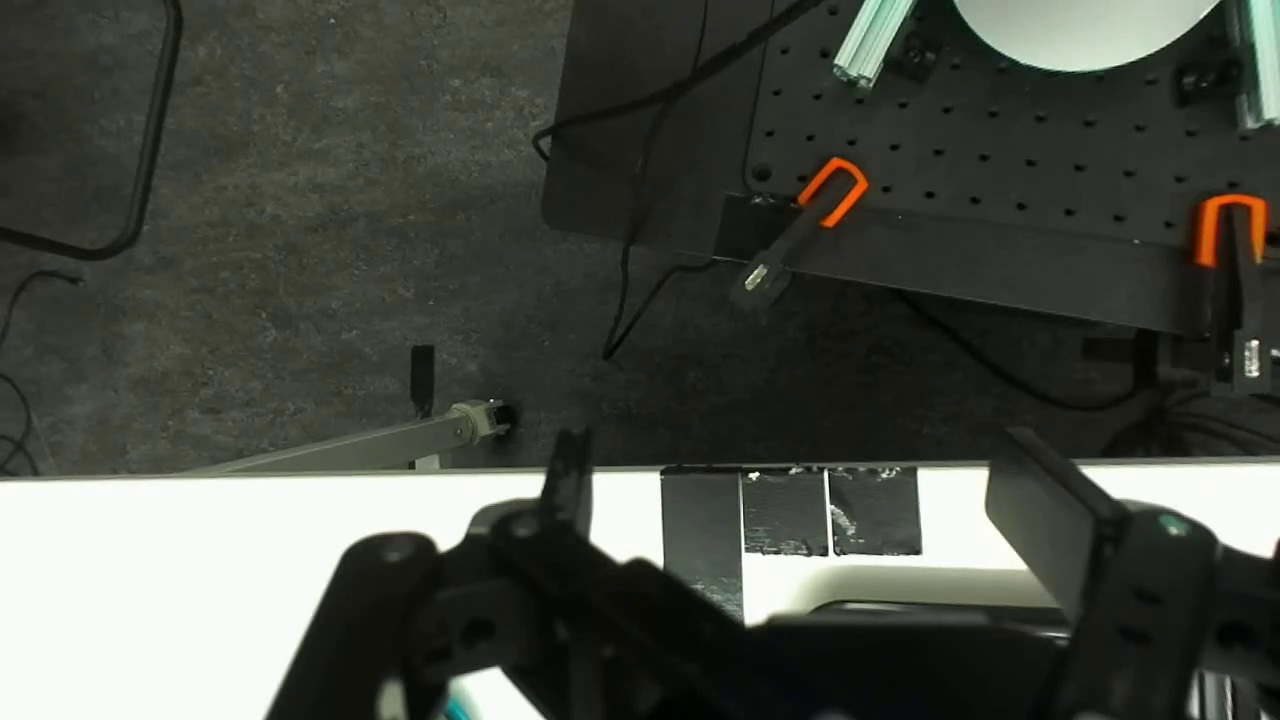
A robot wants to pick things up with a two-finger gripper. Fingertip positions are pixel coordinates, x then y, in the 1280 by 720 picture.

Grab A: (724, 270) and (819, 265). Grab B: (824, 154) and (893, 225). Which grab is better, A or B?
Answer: A

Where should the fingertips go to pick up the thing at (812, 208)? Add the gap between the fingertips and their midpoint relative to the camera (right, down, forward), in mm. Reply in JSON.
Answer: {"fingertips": [[776, 220], [818, 259]], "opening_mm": 37, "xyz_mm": [98, -78, 466]}

